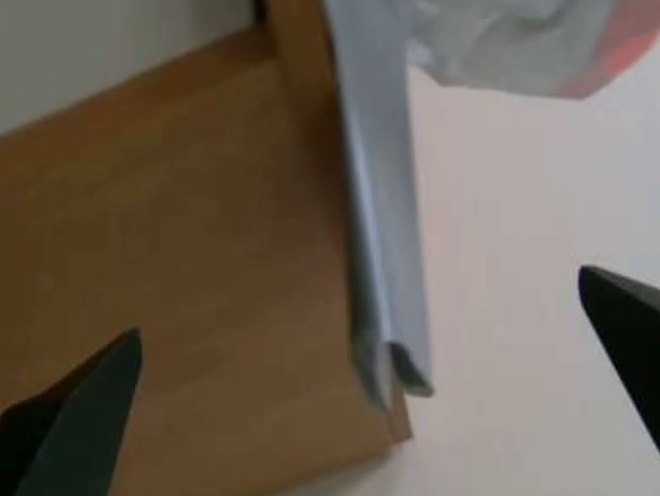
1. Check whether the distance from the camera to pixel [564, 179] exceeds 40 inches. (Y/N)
N.
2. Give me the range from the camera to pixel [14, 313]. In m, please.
0.20 metres, roughly.
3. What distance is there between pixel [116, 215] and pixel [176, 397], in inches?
~5 inches
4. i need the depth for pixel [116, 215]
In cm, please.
I'd estimate 17 centimetres.
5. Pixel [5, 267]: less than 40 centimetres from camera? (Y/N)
Y.
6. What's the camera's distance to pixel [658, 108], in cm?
That's 48 centimetres.
